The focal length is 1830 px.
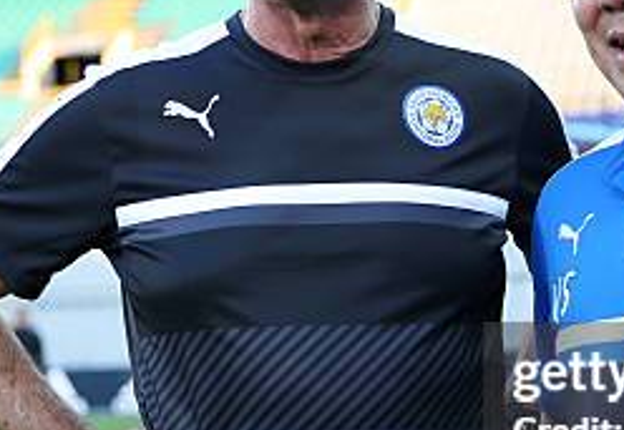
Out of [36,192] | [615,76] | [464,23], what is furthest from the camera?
[464,23]

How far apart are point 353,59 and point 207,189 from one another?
32cm

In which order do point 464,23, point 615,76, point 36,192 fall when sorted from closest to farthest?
point 615,76
point 36,192
point 464,23

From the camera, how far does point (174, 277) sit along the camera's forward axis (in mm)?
2854

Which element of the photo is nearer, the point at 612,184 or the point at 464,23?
the point at 612,184

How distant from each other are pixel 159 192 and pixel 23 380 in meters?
0.44

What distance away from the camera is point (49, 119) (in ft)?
9.89

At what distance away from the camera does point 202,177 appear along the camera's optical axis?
9.47 ft

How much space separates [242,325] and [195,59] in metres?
0.46

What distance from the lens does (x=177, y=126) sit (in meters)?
2.93

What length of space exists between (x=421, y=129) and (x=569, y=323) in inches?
23.3

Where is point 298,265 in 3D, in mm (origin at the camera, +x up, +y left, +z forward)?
(-77, 21, 2815)

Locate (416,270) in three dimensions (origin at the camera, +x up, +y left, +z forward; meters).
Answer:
(-0.09, -0.16, 2.82)

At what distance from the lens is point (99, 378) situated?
2367cm

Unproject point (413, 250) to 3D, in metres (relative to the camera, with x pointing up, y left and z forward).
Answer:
(-0.05, -0.16, 2.82)

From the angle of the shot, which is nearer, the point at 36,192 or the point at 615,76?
the point at 615,76

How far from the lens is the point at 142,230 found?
2.93 meters

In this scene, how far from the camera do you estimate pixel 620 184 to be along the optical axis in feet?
8.03

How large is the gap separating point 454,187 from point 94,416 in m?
20.8

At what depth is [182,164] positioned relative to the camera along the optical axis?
2.91 metres

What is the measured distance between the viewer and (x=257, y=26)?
2974 millimetres

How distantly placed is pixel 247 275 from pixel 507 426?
0.46 m

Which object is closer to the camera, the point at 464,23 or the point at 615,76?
the point at 615,76
